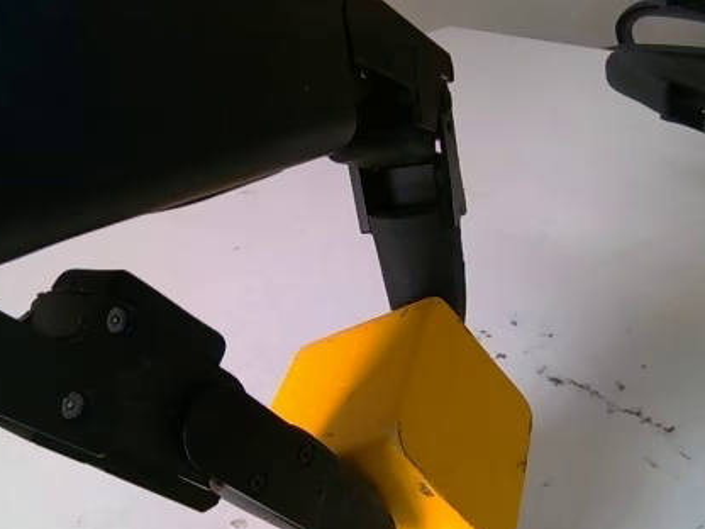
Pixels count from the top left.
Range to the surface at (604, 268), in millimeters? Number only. 439
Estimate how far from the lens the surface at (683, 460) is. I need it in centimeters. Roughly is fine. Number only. 30
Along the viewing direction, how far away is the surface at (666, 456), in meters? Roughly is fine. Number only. 0.31
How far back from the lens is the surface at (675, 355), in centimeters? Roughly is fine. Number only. 36
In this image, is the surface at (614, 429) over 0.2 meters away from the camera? yes
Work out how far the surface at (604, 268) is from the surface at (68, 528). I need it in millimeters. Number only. 346
